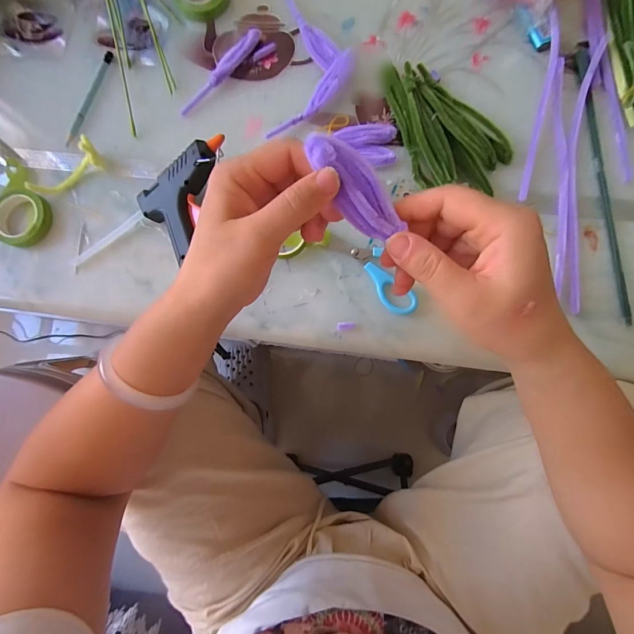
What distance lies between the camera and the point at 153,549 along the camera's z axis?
1.115 ft

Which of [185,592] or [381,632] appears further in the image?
[185,592]

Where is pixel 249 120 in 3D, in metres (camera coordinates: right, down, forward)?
(-0.078, -0.228, 0.378)

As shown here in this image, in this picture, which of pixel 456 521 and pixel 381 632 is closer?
pixel 381 632

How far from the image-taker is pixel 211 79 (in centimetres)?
37.1

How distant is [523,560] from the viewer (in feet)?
1.002

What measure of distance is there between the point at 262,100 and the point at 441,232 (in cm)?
30.0

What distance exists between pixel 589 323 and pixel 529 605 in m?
0.271

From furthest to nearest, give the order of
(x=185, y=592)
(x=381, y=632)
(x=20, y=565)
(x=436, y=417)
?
1. (x=436, y=417)
2. (x=185, y=592)
3. (x=381, y=632)
4. (x=20, y=565)

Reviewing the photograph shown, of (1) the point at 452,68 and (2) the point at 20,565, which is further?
(1) the point at 452,68

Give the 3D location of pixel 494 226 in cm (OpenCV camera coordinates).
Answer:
(9.2, -4.7, 16.8)

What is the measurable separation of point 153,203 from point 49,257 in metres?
0.144

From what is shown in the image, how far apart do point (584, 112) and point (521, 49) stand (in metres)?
0.100

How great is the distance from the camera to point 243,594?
0.366 meters

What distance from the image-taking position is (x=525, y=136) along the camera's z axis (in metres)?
0.339

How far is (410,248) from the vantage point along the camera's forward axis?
18.1 cm

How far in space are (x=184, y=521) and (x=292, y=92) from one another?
48.3cm

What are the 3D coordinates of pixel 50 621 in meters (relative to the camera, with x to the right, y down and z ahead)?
(-0.137, 0.157, 0.168)

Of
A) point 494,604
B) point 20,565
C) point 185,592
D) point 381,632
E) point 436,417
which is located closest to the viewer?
point 20,565

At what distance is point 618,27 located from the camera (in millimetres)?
348

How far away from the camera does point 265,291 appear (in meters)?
0.340

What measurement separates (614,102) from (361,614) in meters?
0.568

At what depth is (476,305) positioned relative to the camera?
17.0 cm
